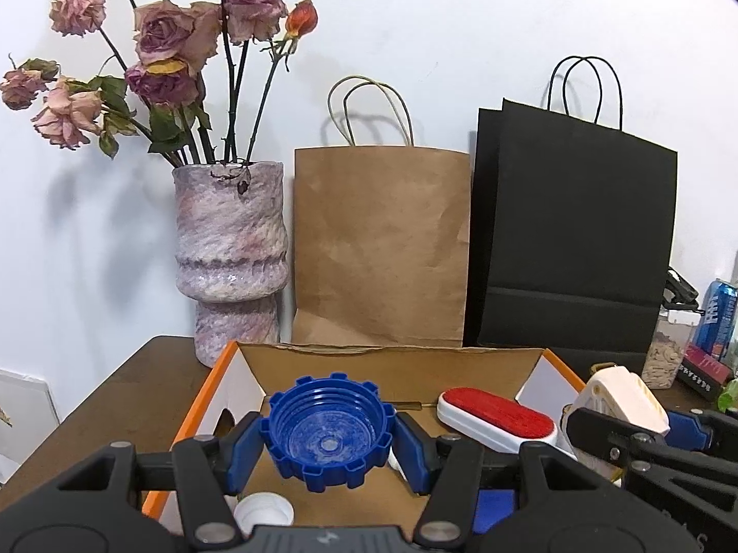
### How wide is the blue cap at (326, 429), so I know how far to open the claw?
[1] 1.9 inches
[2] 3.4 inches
1

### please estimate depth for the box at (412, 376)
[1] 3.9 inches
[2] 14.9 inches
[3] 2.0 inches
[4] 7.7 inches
2

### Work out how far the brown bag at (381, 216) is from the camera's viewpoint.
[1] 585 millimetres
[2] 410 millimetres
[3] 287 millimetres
2

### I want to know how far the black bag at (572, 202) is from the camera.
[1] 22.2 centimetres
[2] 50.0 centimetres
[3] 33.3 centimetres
3

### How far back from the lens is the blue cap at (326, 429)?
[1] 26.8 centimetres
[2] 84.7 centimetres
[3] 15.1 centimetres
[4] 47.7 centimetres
3

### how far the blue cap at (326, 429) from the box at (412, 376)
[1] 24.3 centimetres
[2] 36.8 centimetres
1

